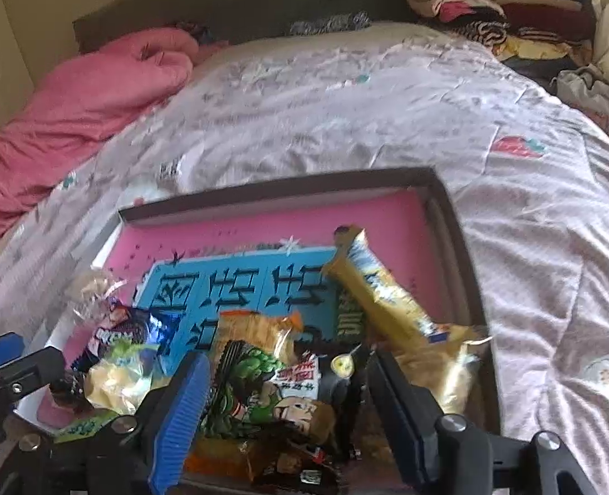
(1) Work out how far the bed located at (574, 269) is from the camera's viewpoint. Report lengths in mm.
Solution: around 185 mm
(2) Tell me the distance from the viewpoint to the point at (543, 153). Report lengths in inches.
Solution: around 11.8 in
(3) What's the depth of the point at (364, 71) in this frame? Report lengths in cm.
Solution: around 63.6 cm
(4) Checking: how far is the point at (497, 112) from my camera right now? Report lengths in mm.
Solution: around 401 mm
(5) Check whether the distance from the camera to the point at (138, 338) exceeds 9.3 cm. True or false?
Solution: true
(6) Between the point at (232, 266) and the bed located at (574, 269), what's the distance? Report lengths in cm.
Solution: around 25.3 cm
